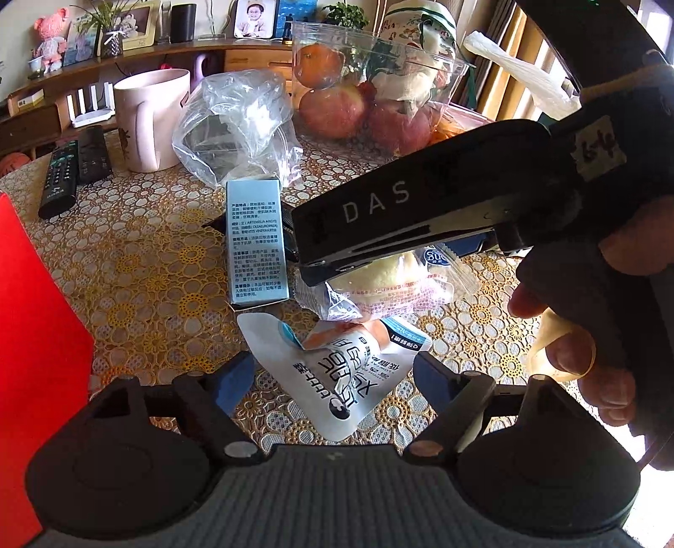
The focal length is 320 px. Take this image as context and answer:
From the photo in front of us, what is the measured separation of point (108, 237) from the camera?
202 mm

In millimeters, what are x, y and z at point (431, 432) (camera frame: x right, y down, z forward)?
(23, 35, 65)

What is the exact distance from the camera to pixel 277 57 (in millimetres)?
1089

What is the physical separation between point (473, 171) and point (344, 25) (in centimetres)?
158.5

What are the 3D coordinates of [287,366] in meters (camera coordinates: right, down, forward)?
(-0.021, 0.038, 0.138)

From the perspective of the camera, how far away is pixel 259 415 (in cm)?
14.5

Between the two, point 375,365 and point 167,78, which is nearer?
point 375,365

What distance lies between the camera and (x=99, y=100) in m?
1.056

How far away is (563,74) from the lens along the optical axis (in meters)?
1.007

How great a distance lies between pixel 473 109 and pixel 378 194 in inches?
60.39

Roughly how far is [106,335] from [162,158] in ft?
0.607

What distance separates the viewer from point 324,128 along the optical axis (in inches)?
13.66

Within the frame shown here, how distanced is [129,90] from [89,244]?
0.462ft

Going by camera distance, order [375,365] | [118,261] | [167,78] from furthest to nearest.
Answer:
1. [167,78]
2. [118,261]
3. [375,365]

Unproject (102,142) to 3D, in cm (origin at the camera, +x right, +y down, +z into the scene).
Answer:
(-27.6, -16.5, 27.5)

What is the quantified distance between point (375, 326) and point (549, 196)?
0.398 ft

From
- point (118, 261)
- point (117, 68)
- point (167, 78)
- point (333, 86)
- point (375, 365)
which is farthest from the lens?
point (117, 68)

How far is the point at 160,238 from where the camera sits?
0.697ft

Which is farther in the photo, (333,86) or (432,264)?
(333,86)

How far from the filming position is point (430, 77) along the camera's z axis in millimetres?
287

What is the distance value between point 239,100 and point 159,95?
0.076 m

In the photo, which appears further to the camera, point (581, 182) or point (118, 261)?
point (118, 261)

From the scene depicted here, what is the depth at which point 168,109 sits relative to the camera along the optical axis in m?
0.230
